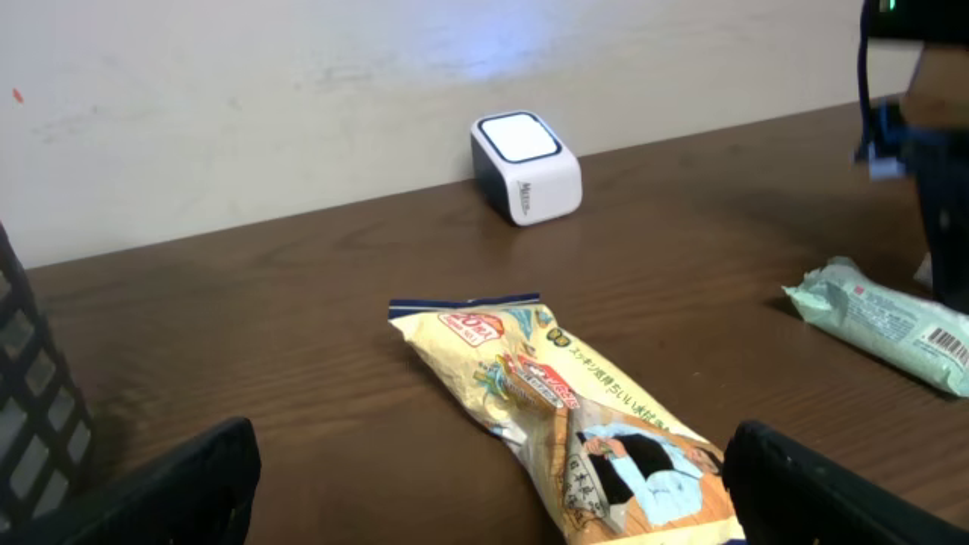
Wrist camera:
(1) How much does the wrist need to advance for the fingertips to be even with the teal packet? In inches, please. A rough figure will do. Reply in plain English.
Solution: In the gripper's forward direction, the gap from the tips to the teal packet measures 7 in.
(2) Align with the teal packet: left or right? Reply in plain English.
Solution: To bring the tool in line with the teal packet, nudge it right.
